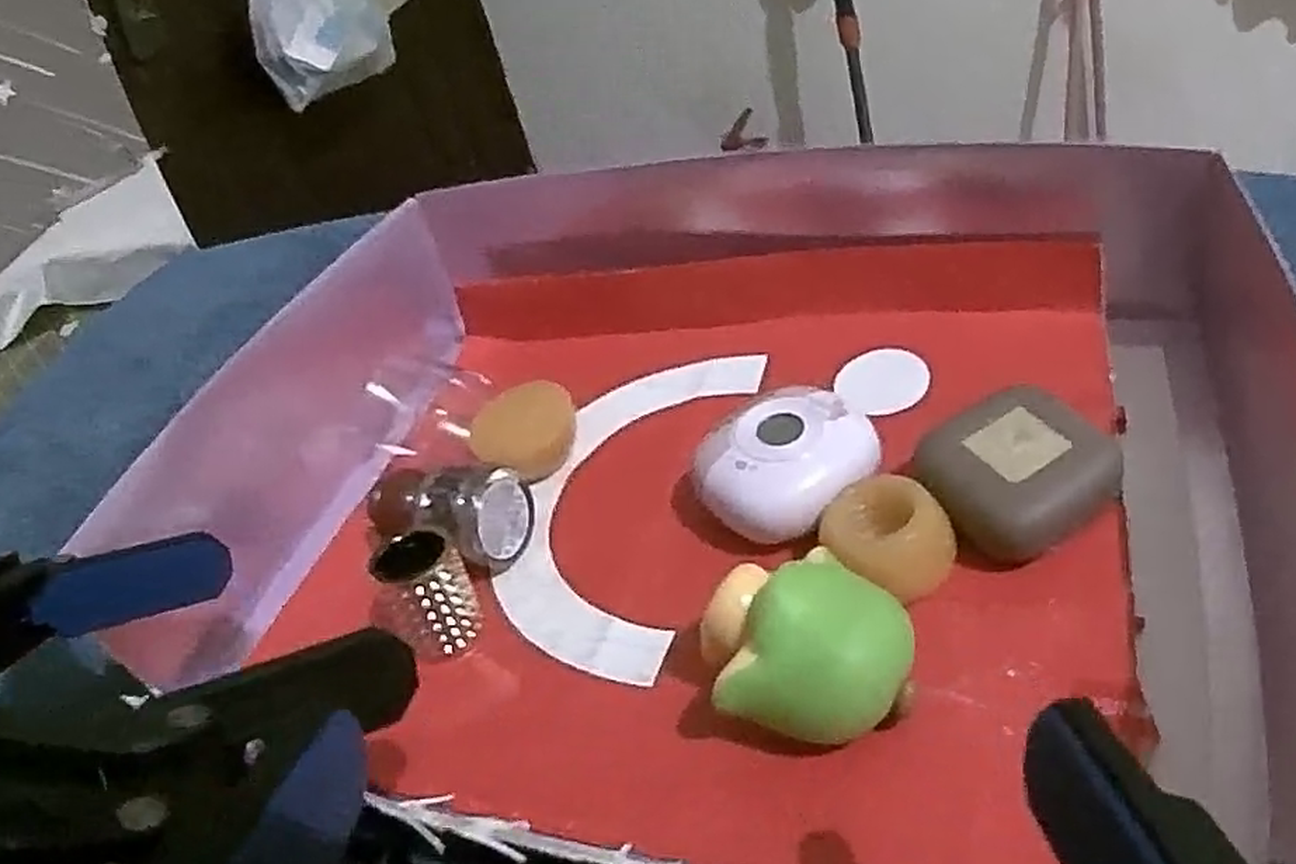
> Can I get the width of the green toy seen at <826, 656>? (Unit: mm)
47
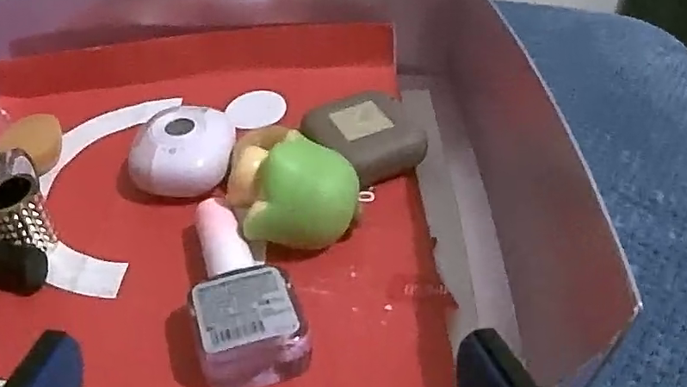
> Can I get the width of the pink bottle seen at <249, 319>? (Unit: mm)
32
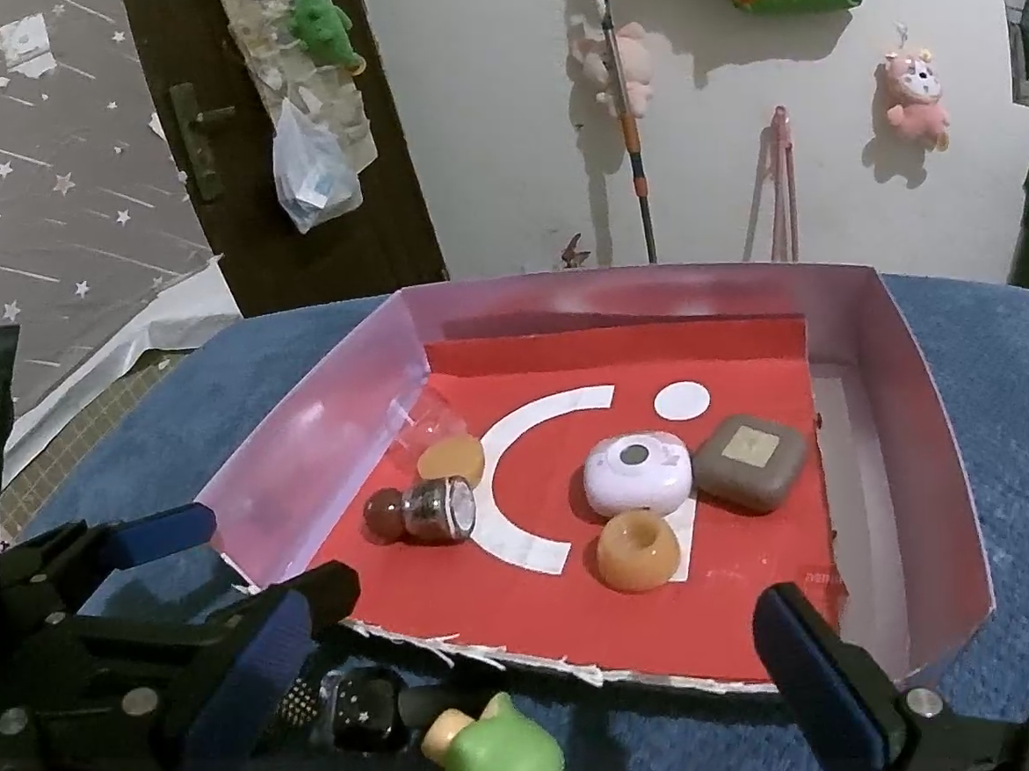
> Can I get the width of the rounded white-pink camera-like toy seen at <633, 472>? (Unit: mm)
49
